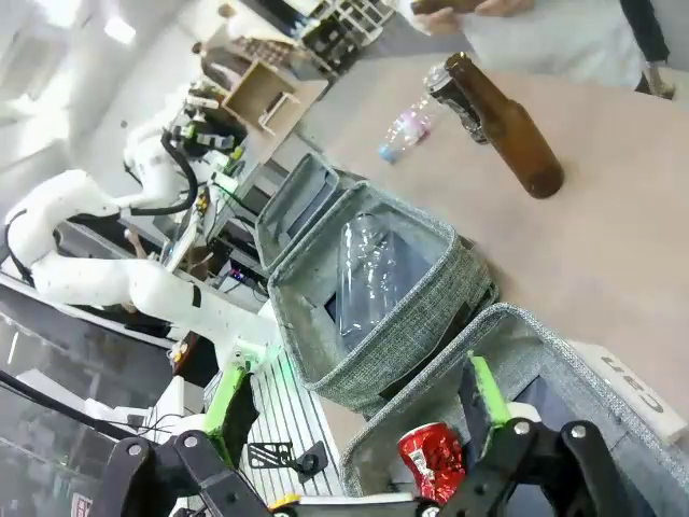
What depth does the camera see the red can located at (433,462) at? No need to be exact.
0.29 m
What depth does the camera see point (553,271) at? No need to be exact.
0.36 m
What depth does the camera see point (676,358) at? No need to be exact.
0.22 m
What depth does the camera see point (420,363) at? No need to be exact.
0.37 m
